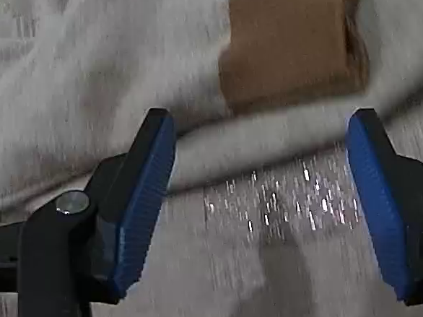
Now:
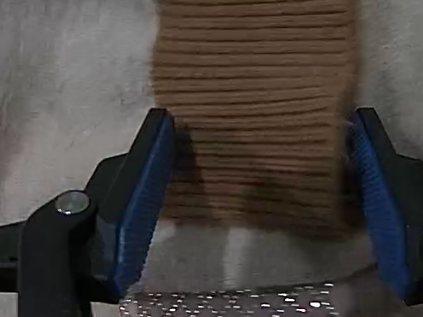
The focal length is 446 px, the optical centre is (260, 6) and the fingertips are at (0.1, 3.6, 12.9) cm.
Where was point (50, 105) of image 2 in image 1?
[153, 50]
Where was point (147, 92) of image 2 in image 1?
[226, 25]
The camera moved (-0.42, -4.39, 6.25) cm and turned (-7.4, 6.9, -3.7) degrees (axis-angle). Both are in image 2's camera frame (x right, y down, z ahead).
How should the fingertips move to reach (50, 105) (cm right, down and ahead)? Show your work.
In image 1: (153, 50)
Lens distortion: large, but it mostly cancels out here
With the camera's turn undone = (153, 50) rotated by (7.4, -6.9, 3.7) degrees = (94, -16)
Parallax in y = -16 - 105 = -121 px
Pixels from centre = -16 - 6 = -22 px
Depth = (focal length · move down - pixels from centre · move ahead) / parallax = (446 · (-4.39) - (-22) · 6.25) / (-121) = (-1957.94 - (-137.5)) / (-121) = -1820.44 / (-121) = 15.0 cm
Right of the camera ≈ -7.9 cm
Down from the camera ≈ 3.7 cm
Offset = (right, down, depth) - fingertips = (-7.9, 3.7, 15.0) - (0.1, 3.6, 12.9) = (-8.0, 0.1, 2.1) cm
If I closed now, would that point be between the fingertips? no
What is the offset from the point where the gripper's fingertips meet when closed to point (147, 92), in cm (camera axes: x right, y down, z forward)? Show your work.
In image 1: (226, 25)
Lens distortion: small
With the camera's turn undone = (226, 25) rotated by (7.4, -6.9, 3.7) degrees = (172, -37)
Parallax in y = -37 - 92 = -129 px
Pixels from centre = -37 - 6 = -43 px
Depth = (focal length · move down - pixels from centre · move ahead) / parallax = (446 · (-4.39) - (-43) · 6.25) / (-129) = (-1957.94 - (-268.75)) / (-129) = -1689.19 / (-129) = 13.1 cm
Right of the camera = (x - centre x) · depth / focal length = (147 - 260) · 13.1 / 446 = -3.3 cm
Down from the camera = (y - centre y) · depth / focal length = (92 - 6) · 13.1 / 446 = 2.5 cm
Offset = (right, down, depth) - fingertips = (-3.3, 2.5, 13.1) - (0.1, 3.6, 12.9) = (-3.4, -1.1, 0.2) cm
If I closed now, would that point be between the fingertips? maybe
